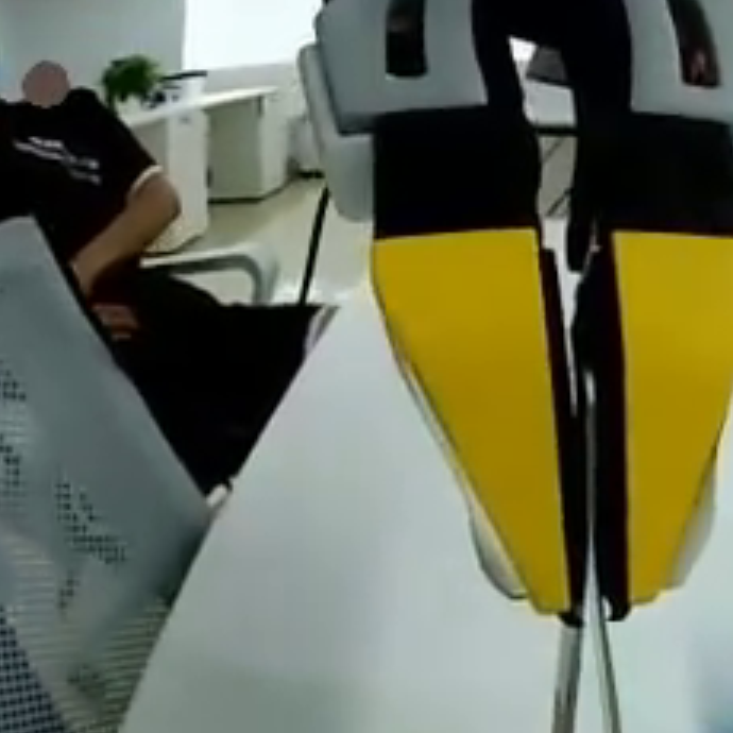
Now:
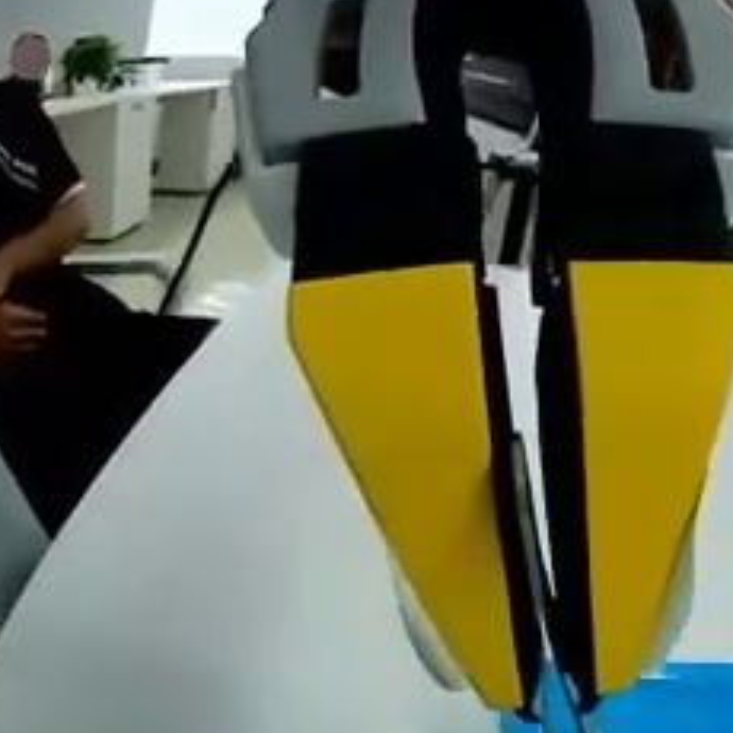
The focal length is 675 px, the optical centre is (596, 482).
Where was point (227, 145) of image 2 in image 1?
[281, 150]
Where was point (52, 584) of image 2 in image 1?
[225, 553]
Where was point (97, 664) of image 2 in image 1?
[297, 631]
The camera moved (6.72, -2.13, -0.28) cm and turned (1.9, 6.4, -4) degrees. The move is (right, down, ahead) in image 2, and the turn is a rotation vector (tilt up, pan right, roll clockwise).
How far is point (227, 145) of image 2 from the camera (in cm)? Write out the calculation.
Match in image 1: (281, 150)
Lens distortion: too large to triangulate
Depth by eye ≈ 324.0 cm
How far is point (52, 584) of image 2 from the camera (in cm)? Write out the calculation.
Match in image 1: (225, 553)
Lens distortion: too large to triangulate
Depth by eye ≈ 23.5 cm
